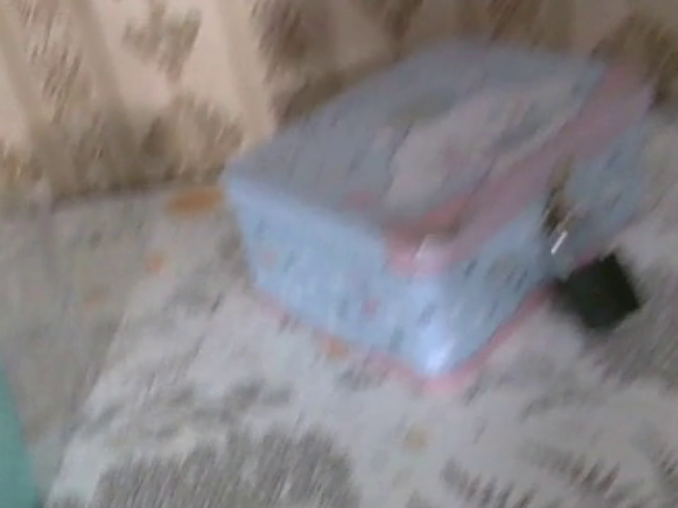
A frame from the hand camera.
Query: Seen in the photo, is the box at pixel (436, 216) positioned left or right of the padlock? Answer in JSON.
Result: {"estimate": "left"}
Query: The padlock wider than 2 cm? Answer in JSON.
Result: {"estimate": true}
